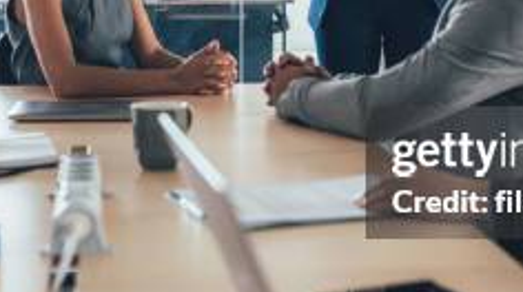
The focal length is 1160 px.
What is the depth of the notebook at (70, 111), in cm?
245.7
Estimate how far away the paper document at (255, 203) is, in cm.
167.7
